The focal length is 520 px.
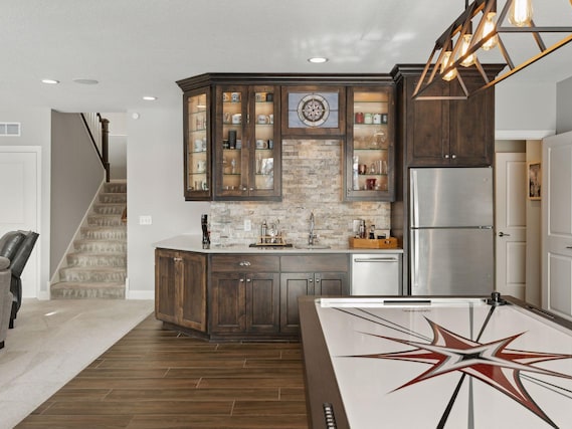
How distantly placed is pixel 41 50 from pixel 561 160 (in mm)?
4942

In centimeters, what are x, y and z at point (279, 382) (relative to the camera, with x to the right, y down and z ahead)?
(-4, 125, 389)

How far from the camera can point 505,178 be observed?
672 centimetres

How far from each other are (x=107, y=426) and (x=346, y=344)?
73.4 inches

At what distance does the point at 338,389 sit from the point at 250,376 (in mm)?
2648

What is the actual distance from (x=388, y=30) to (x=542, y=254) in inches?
126

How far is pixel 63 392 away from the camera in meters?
3.67

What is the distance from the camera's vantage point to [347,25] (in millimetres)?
3804

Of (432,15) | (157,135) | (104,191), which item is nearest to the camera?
(432,15)

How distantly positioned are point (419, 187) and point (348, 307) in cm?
252

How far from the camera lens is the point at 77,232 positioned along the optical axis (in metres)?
8.23

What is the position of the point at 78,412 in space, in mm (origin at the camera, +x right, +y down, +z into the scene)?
(-1315, 1258, 3329)

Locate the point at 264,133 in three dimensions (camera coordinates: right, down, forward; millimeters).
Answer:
(-215, -830, 5330)

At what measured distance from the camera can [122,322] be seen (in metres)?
5.88

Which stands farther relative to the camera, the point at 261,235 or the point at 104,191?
the point at 104,191

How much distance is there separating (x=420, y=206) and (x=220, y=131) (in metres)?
2.10

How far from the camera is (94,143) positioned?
8960 mm

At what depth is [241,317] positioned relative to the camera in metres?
5.03

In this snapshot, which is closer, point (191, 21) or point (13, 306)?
point (191, 21)

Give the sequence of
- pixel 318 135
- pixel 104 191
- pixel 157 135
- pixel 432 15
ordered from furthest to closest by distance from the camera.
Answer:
pixel 104 191, pixel 157 135, pixel 318 135, pixel 432 15

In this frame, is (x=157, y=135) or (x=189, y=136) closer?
(x=189, y=136)

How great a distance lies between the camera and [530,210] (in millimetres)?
6542

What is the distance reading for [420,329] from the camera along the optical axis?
7.38 ft
